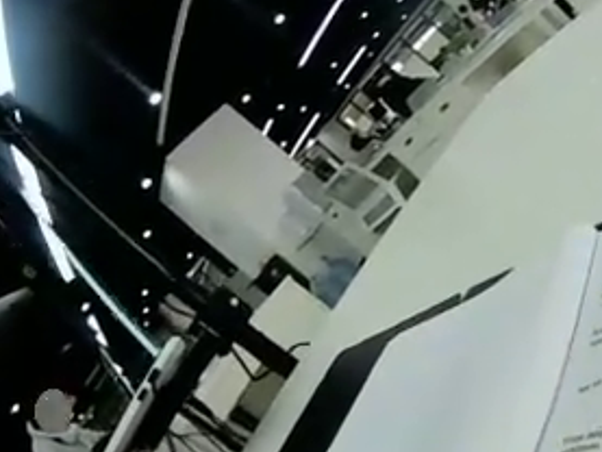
Of the surface at (x=261, y=101) and the blank page at pixel (x=461, y=387), the one sitting further away is the surface at (x=261, y=101).
The nearer to the camera, of the surface at (x=192, y=177) and the surface at (x=366, y=216), is the surface at (x=366, y=216).
The distance from the camera to the surface at (x=233, y=244) is 4.8 meters.
Measured in 3D, the distance from the blank page at pixel (x=461, y=387) to the surface at (x=192, y=177) is 4.6 meters.
The straight-line distance between the surface at (x=261, y=101) and the surface at (x=129, y=96) is 2.1 meters.
